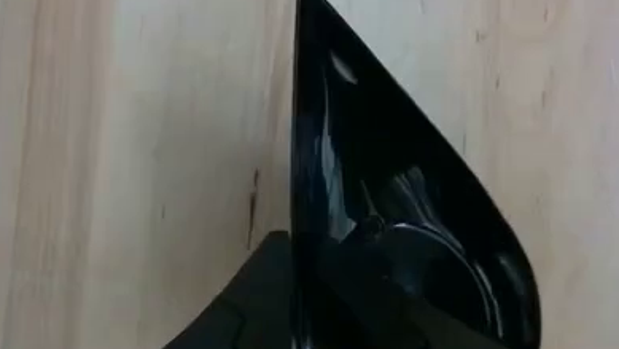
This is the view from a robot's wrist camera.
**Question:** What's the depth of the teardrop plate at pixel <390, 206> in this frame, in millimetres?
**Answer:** 113 millimetres.

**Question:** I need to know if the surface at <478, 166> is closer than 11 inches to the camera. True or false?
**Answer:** true

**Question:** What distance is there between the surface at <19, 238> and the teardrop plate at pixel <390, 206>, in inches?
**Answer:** Just about 3.3 inches.

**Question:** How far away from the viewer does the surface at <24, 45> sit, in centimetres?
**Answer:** Approximately 11.6 centimetres.

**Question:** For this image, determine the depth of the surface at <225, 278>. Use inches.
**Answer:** That's 4.5 inches.

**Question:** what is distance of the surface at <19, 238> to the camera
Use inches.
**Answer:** Somewhere near 4.4 inches.

